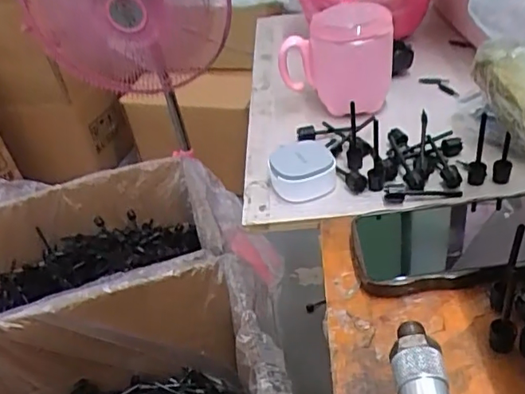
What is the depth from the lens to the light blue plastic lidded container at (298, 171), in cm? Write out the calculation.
Edges: (268, 171), (336, 171)
Real span parallel to the image plane ≈ 5.8 cm
Apparent span = 336 − 268 = 68 px
Focal length ≈ 550 px
Depth = focal length × real span ÷ apparent span = 550 × 5.8 ÷ 68 = 46.9 cm
